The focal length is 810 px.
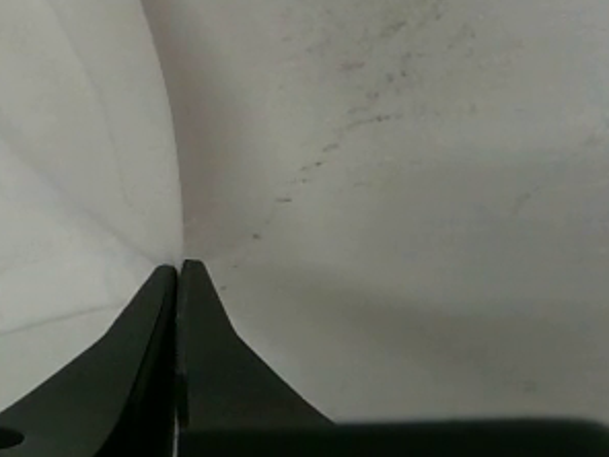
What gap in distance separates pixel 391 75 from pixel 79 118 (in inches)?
3.34

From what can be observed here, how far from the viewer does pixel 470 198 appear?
0.549 ft

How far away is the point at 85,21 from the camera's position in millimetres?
197

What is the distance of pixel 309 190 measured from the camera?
0.602 feet

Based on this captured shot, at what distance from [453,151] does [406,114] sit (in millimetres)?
12

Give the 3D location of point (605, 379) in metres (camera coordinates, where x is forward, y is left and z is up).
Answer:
(0.163, -0.057, -0.028)

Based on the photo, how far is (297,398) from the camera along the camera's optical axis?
8.6 cm

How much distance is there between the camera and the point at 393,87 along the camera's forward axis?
0.557ft

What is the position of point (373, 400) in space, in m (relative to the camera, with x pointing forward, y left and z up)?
(0.187, -0.015, -0.038)

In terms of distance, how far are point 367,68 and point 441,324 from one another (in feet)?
0.183

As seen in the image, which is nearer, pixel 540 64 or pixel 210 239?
pixel 540 64

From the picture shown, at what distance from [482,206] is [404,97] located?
27mm

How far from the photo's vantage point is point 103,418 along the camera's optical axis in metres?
0.080

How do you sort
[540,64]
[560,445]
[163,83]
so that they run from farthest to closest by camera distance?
[163,83]
[540,64]
[560,445]

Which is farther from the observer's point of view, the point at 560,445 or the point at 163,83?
the point at 163,83

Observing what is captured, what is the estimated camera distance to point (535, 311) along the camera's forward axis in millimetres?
166

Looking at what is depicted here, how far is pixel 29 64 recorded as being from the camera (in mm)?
208

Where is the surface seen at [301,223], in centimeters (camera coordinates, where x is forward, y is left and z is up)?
(18.6, 0.1, 0.1)

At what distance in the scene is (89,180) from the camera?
0.209 metres

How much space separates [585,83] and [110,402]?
0.109m

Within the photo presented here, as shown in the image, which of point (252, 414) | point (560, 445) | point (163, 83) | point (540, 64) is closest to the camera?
point (560, 445)

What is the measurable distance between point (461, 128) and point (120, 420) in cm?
10.6

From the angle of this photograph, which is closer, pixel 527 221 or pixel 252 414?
pixel 252 414
